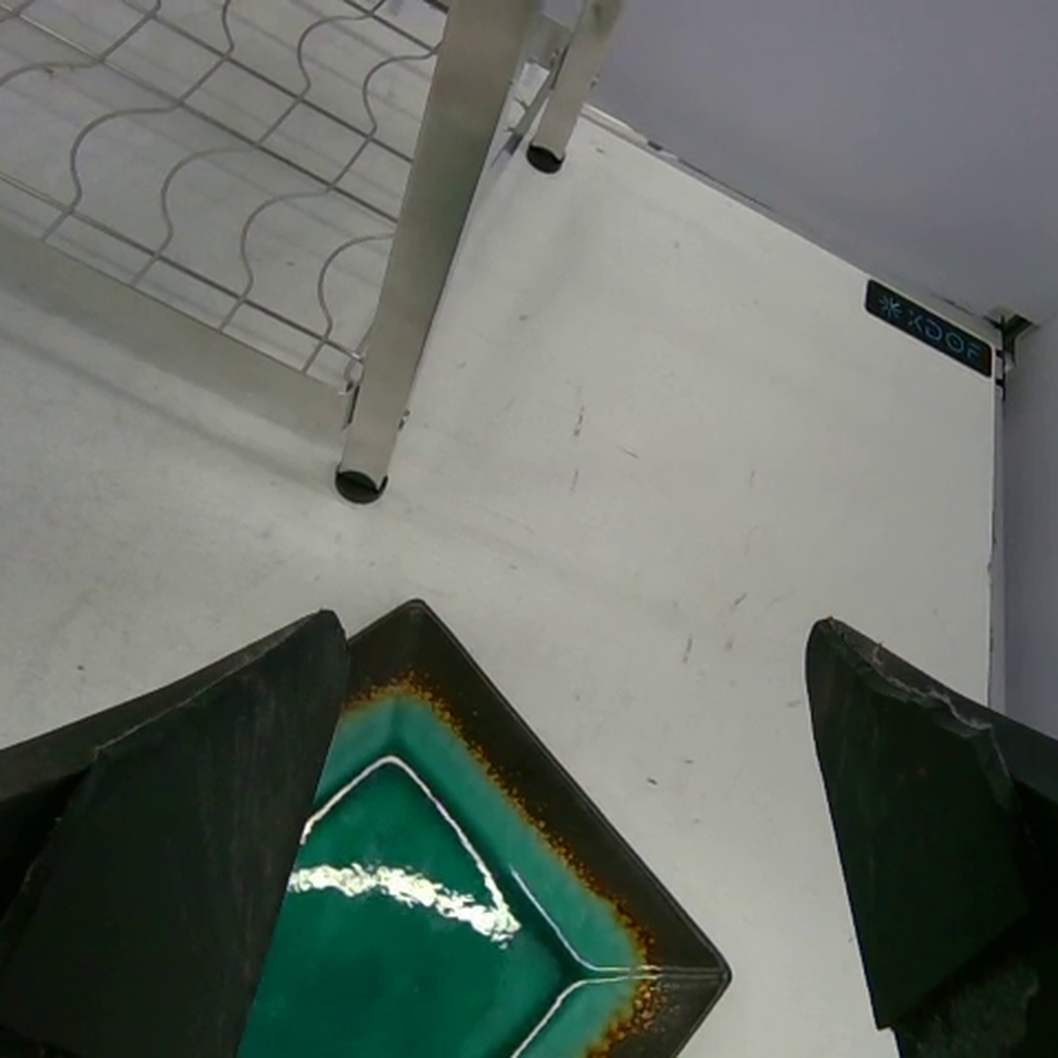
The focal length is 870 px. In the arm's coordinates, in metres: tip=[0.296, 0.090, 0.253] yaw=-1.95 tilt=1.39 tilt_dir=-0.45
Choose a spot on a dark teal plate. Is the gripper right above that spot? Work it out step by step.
Dark teal plate: pixel (468, 915)
Going straight down, the gripper lands at: (386, 836)
Error right in the image ≈ 0.035 m
Error up in the image ≈ -0.027 m
Image right, in the arm's axes = (cos(yaw), sin(yaw)) = (cos(-1.95), sin(-1.95)) = (-0.370, -0.929)
Image up, in the arm's axes = (-sin(yaw), cos(yaw)) = (0.929, -0.370)
Move = error right × image right + error up × image up = 0.035 × (-0.370, -0.929) + (-0.027) × (0.929, -0.370) = (-0.038, -0.023) m
Goal = tip + move = (0.296, 0.090) + (-0.038, -0.023) = (0.258, 0.067) m
Distance to move = √((-0.038)² + (-0.023)²) = 0.044 m
Lined up (within 0.02 m)? 0.044 ≥ 0.02, so no
